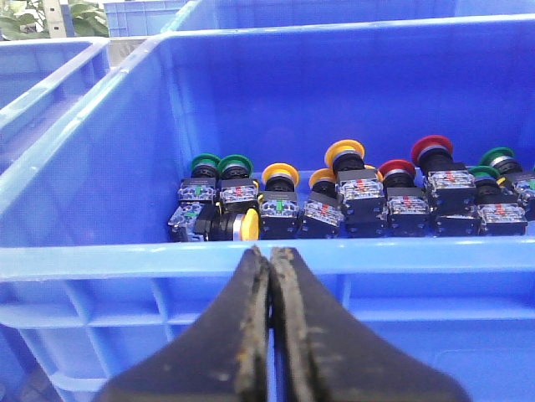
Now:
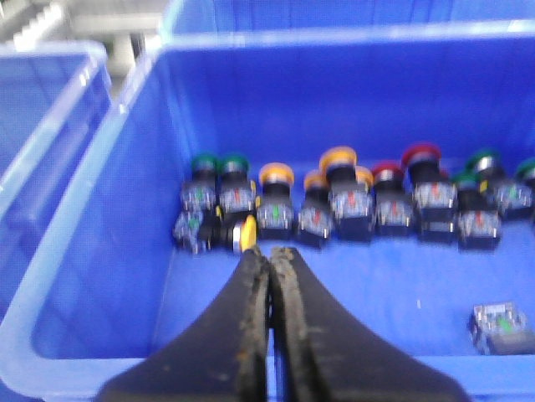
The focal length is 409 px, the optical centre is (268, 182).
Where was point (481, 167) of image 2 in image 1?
[496, 162]
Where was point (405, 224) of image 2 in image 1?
[420, 215]
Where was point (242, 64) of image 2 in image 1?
[246, 54]
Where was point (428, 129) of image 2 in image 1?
[437, 127]
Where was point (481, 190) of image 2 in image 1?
[499, 184]
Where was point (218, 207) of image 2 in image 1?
[218, 202]
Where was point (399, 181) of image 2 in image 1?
[410, 177]
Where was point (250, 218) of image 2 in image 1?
[252, 212]
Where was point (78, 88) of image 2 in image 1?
[77, 63]
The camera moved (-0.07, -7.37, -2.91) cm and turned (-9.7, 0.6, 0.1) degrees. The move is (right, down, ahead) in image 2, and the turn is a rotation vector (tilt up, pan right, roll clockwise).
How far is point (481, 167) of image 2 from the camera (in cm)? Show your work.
Match in image 1: (496, 162)
Lens distortion: small
Without the rotation = (496, 162) rotated by (9.7, -0.6, -0.1) degrees = (495, 91)
Disparity in y = 91 - 167 = -76 px
Pixels from centre = 91 - 182 = -91 px
Depth = (focal length * move down - pixels from centre * move ahead) / disparity = (409 * (-7.37) - (-91) * (-2.91)) / (-76) = (-3014.33 - 264.81) / (-76) = -3279.14 / (-76) = 43.1 cm
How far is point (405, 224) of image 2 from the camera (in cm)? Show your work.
Match in image 1: (420, 215)
Lens distortion: small
Without the rotation = (420, 215) rotated by (9.7, -0.6, -0.1) degrees = (415, 145)
Disparity in y = 145 - 224 = -79 px
Pixels from centre = 145 - 182 = -37 px
Depth = (focal length * move down - pixels from centre * move ahead) / disparity = (409 * (-7.37) - (-37) * (-2.91)) / (-79) = (-3014.33 - 107.67) / (-79) = -3122 / (-79) = 39.5 cm
